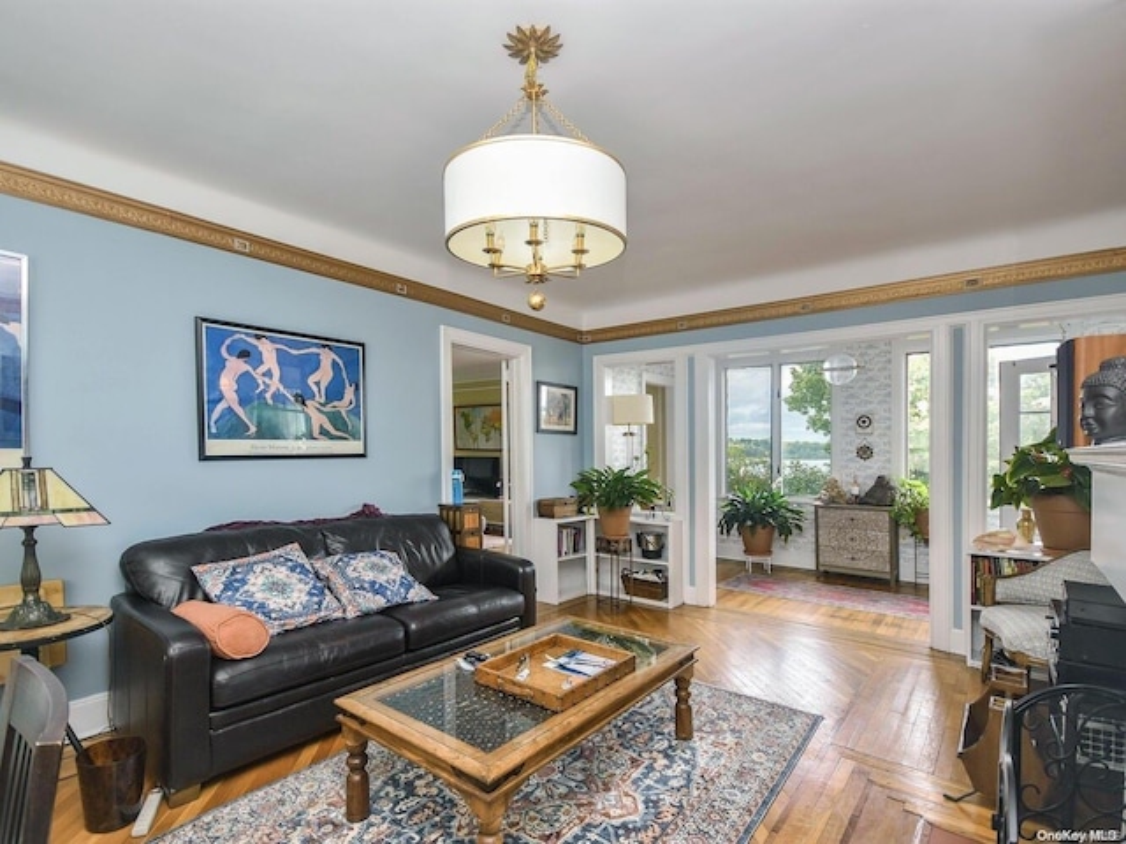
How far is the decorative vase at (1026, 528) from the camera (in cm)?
353.5
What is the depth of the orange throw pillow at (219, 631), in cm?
233.4
